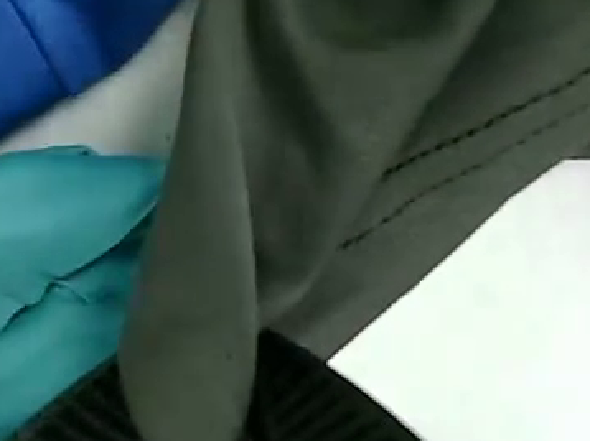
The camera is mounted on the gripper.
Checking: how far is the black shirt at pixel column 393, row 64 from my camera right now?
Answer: The black shirt at pixel column 393, row 64 sits about 5.0 inches away.
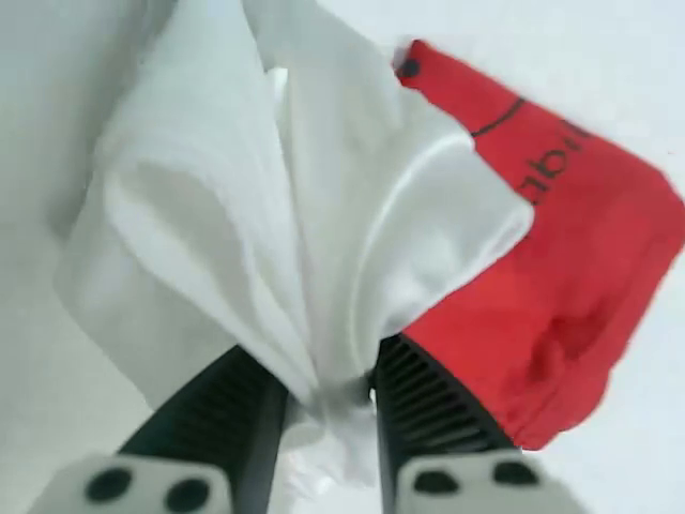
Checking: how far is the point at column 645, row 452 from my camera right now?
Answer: The point at column 645, row 452 sits about 10.9 inches away.
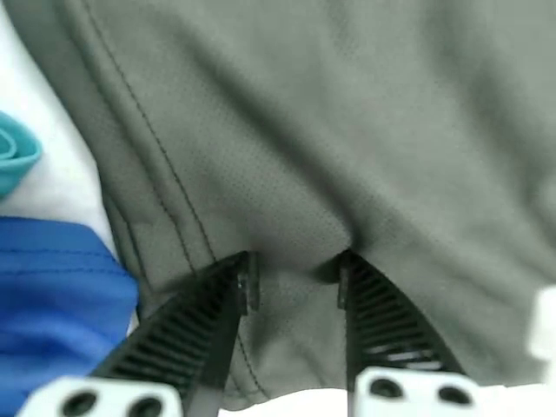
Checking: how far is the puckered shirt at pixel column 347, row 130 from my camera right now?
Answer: The puckered shirt at pixel column 347, row 130 sits about 4.5 inches away.
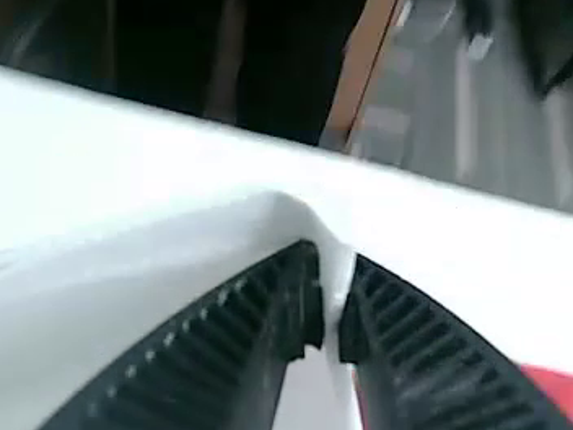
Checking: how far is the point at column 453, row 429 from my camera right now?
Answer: The point at column 453, row 429 sits about 3.5 inches away.
